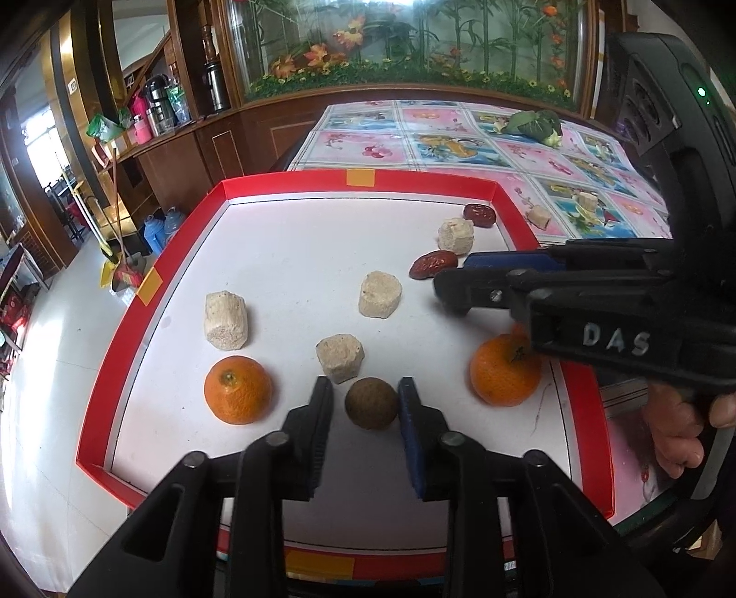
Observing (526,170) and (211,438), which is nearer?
(211,438)

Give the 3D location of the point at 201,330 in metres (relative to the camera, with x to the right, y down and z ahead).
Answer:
(-0.099, 0.012, 0.152)

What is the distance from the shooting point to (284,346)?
14.6cm

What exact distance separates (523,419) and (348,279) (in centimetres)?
12.8

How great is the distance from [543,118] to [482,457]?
0.58m

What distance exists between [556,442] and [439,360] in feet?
0.26

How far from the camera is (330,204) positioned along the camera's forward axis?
9.11 inches

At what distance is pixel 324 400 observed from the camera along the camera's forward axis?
98 millimetres

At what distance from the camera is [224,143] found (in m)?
1.07

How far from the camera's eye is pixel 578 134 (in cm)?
42.1

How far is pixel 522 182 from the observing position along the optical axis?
0.28 meters

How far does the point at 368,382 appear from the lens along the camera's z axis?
112 millimetres

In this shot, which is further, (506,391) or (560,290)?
(506,391)

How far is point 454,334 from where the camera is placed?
0.15 m

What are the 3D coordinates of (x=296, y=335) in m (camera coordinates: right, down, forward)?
(-0.037, 0.013, 0.150)

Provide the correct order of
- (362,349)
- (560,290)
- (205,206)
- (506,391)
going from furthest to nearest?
(205,206), (362,349), (506,391), (560,290)

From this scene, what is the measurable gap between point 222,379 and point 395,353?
0.08 metres
